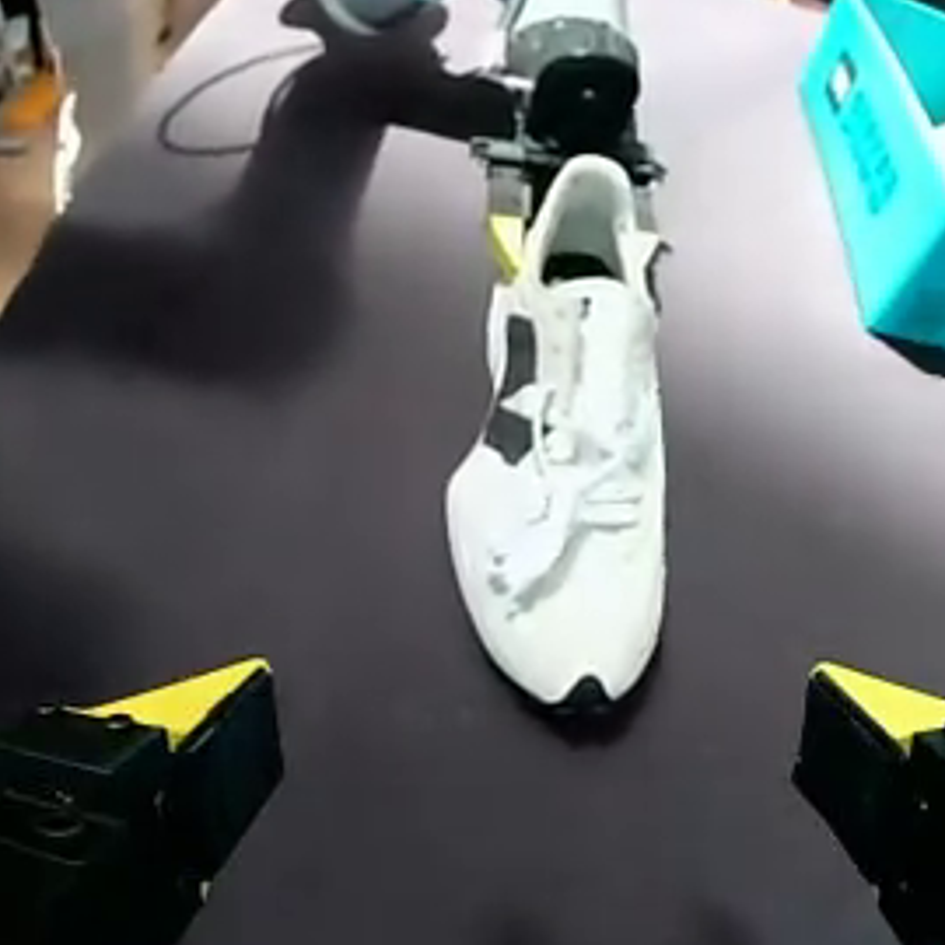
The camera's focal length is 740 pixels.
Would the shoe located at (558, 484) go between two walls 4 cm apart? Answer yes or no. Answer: no
